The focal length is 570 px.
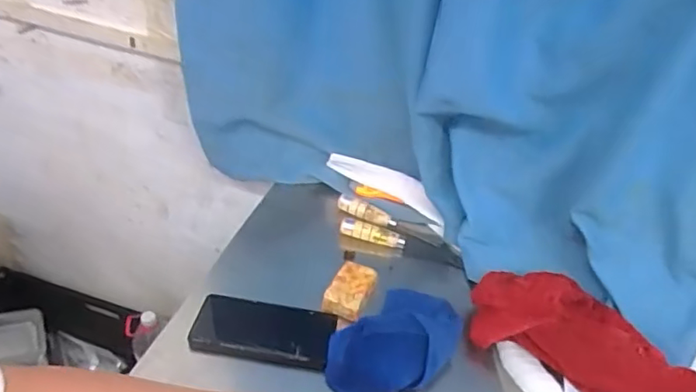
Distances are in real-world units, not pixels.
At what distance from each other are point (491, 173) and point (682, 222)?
238 millimetres

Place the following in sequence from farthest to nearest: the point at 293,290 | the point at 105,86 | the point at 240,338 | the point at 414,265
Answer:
the point at 105,86 → the point at 293,290 → the point at 414,265 → the point at 240,338

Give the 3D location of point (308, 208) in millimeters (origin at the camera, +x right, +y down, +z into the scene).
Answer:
(-65, 22, 949)

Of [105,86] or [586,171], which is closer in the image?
[586,171]

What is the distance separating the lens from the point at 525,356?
2.184 feet

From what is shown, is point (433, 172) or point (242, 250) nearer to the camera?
point (433, 172)

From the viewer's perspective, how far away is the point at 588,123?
675 millimetres

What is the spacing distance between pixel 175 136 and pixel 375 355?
0.627 m

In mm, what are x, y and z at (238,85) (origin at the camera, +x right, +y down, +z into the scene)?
(-163, -163, 855)

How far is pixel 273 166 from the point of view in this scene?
0.933 m

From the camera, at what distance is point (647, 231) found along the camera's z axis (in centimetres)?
68.8

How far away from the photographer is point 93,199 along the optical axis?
1.302 m

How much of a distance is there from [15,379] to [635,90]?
24.86 inches

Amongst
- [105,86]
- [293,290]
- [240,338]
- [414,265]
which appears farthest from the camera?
[105,86]

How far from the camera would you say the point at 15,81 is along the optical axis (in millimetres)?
1187

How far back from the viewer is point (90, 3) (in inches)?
39.74

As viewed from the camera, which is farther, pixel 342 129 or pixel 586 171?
pixel 342 129

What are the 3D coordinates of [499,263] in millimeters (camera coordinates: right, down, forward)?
(216, 96, 798)

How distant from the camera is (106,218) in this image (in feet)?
4.330

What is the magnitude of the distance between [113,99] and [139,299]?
0.560m

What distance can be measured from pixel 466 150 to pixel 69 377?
556 millimetres

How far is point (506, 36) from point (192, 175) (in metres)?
0.711

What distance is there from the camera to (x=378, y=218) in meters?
0.854
